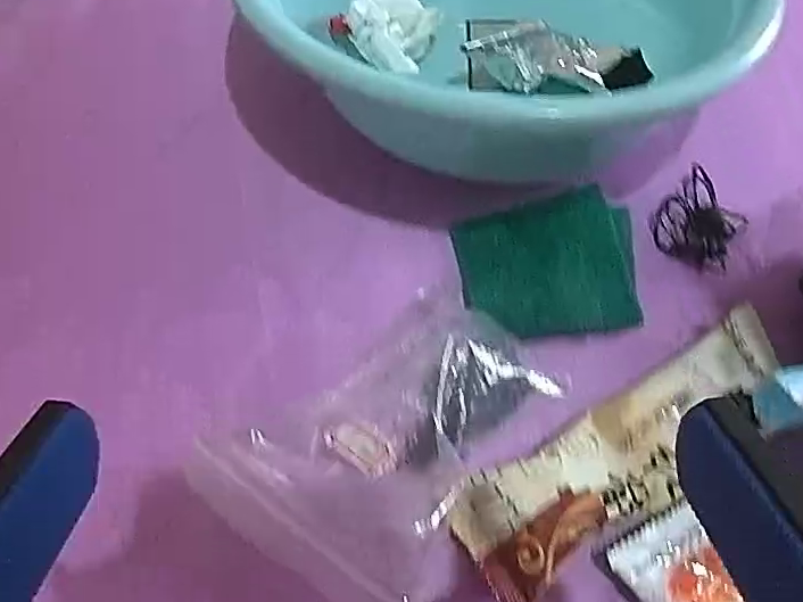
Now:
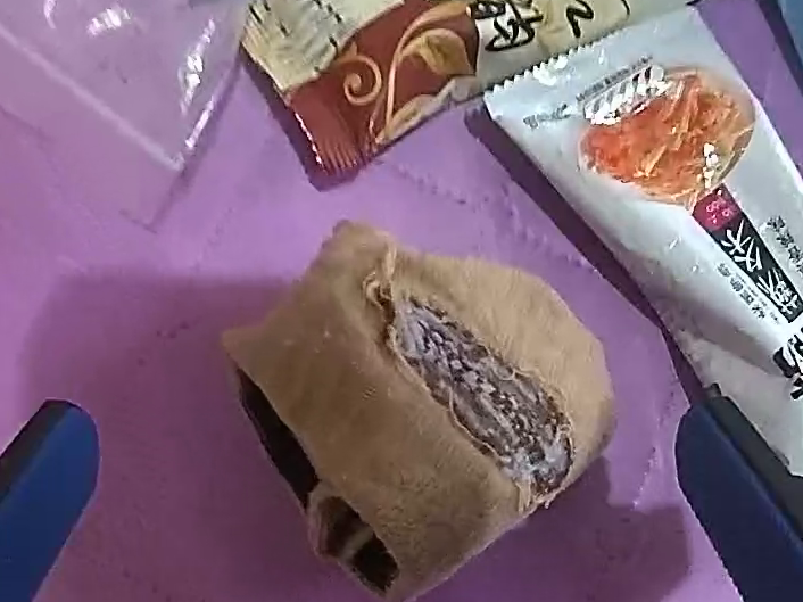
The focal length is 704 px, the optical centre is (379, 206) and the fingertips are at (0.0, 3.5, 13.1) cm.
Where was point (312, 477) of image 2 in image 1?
out of view
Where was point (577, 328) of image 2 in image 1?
out of view
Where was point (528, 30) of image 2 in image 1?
[640, 505]
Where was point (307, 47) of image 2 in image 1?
[492, 524]
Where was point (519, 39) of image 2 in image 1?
[633, 512]
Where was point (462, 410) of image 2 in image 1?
out of view
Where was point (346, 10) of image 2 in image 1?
[519, 502]
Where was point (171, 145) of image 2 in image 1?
out of view
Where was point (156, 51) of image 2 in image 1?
[395, 540]
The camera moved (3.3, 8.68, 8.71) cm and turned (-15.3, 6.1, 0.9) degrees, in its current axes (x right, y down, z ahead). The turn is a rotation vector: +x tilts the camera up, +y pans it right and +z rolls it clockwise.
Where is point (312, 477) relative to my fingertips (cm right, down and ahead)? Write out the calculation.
In image 1: out of view, so can't triangulate
Depth ≈ 14.0 cm
Right of the camera ≈ -1.4 cm
Down from the camera ≈ 5.7 cm
From the fingertips = (right, down, depth) - fingertips = (-1.4, 5.7, 14.0) - (0.0, 3.5, 13.1) = (-1.4, 2.2, 0.9) cm
If I closed now, would that point be between the fingertips? no
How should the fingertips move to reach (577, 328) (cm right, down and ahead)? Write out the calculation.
In image 1: out of view, so can't triangulate
Depth ≈ 14.1 cm
Right of the camera = (x - centre x) × depth / focal length = (577 - 379) × 14.1 / 704 = 4.0 cm
Down from the camera = (y - centre y) × depth / focal length = (328 - 206) × 14.1 / 704 = 2.4 cm
From the fingertips = (right, down, depth) - fingertips = (4.0, 2.4, 14.1) - (0.0, 3.5, 13.1) = (4.0, -1.1, 1.0) cm
If I closed now, would that point be between the fingertips? maybe
